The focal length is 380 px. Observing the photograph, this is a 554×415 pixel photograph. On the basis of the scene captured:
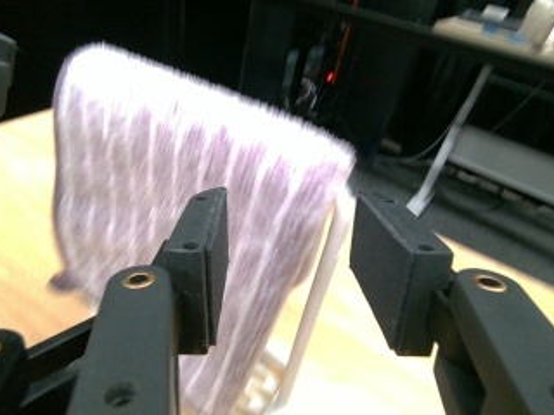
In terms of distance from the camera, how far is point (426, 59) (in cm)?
178.1

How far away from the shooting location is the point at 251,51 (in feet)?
4.738

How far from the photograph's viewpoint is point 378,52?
1660 millimetres

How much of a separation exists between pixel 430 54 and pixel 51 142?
5.736 ft

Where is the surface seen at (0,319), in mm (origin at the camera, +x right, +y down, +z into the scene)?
(-211, 85, 276)

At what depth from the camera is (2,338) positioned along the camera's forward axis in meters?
0.056

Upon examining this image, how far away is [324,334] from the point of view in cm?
31.5

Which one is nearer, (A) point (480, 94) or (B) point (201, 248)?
(B) point (201, 248)

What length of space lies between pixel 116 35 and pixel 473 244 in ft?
5.180

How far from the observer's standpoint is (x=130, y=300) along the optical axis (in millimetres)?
62

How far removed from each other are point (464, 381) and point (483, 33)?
1174 mm

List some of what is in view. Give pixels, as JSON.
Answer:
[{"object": "towel", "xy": [180, 156]}]

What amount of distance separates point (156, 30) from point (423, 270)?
1.534 meters

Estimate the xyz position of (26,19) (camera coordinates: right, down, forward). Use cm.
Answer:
(-73.0, -54.8, 105.6)

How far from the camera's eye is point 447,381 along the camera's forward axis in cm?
6.6

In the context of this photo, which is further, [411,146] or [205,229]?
[411,146]

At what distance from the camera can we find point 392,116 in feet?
4.946

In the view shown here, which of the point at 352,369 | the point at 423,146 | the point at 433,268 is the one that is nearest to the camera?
the point at 433,268
